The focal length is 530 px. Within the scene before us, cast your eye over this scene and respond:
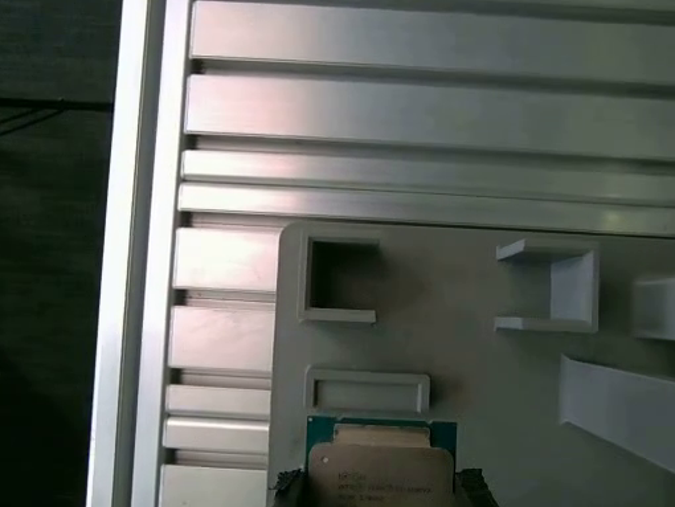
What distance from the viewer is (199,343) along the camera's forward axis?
26.3 centimetres

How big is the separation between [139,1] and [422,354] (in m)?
0.232

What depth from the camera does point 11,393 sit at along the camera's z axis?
108.8 cm

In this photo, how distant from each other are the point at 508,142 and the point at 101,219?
1.043 meters

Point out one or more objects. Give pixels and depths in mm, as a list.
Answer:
- slatted aluminium table (455, 107): 272 mm
- cpu (379, 506): 147 mm

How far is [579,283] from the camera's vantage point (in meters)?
0.226

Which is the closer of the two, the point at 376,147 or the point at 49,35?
the point at 376,147

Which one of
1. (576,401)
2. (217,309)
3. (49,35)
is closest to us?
(576,401)

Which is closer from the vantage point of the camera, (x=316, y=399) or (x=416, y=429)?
(x=416, y=429)

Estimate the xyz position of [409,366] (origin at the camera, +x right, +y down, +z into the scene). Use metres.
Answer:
(0.035, 0.055, 0.253)

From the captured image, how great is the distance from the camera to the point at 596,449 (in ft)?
0.812

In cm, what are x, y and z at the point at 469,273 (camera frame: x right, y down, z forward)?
(6.5, 1.0, 25.7)

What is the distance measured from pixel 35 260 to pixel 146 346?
3.345ft

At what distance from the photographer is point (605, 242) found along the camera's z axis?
0.848 feet

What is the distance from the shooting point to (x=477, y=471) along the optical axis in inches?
5.91

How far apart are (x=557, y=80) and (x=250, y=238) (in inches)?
7.00

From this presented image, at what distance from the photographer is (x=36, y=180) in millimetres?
1144

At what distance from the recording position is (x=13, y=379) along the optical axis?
1092 mm
